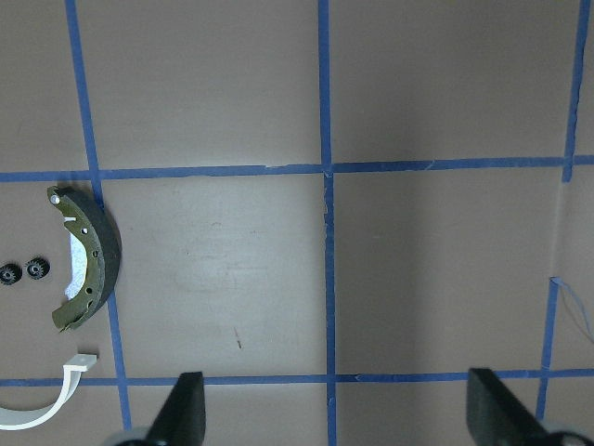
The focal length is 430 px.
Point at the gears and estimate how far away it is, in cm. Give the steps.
Pixel: (36, 268)
Endpoints: (26, 268), (49, 268)
Size in the image = 49 − 26 = 23 px
Physical size ≈ 2.5 cm
Depth = focal length × physical size ÷ size in the image = 430 × 2.5 ÷ 23 = 46.7 cm
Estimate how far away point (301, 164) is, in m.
0.439
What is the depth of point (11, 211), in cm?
45.4
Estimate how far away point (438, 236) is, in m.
0.458
